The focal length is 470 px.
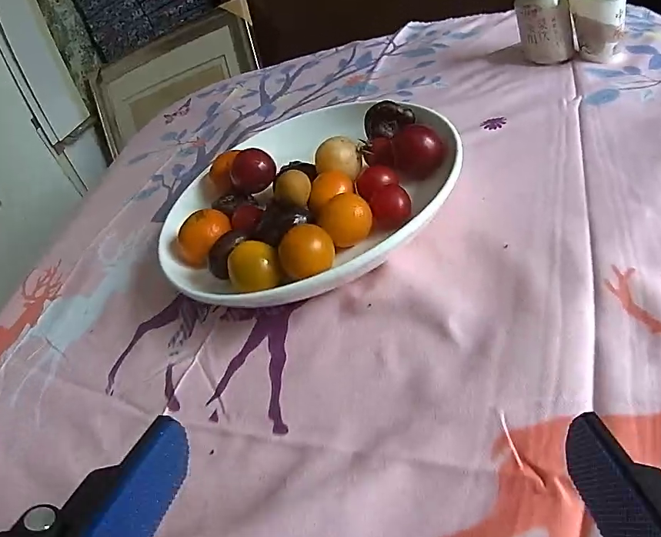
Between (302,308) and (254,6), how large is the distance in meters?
1.250

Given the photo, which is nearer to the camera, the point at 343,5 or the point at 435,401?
the point at 435,401

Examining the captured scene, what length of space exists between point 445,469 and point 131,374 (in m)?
0.243

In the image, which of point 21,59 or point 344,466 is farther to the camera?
point 21,59

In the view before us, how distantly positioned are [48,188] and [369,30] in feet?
3.754

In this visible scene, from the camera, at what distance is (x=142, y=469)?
8.9 cm

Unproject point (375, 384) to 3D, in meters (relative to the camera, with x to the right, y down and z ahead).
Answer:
(0.024, 0.063, 0.251)

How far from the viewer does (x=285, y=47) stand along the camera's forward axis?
4.245 feet

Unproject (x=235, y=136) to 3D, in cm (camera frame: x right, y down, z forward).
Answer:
(-12.5, -17.0, 58.9)

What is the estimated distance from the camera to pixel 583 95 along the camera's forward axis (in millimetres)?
391

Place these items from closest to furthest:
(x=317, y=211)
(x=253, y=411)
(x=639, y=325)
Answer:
(x=639, y=325) → (x=253, y=411) → (x=317, y=211)

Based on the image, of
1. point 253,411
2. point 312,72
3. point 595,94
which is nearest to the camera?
point 253,411

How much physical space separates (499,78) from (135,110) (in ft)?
4.411

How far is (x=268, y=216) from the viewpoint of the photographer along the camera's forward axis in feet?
1.104

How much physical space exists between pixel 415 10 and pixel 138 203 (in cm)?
97.7

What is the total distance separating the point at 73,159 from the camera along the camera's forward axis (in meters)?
1.479

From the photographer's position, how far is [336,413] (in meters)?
0.246

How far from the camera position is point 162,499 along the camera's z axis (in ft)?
0.311

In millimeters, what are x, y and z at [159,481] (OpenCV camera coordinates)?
(-40, 48, 95)

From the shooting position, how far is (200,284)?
349 millimetres

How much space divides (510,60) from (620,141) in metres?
0.242

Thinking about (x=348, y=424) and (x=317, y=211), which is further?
(x=317, y=211)

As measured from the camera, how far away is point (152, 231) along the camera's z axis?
1.584ft
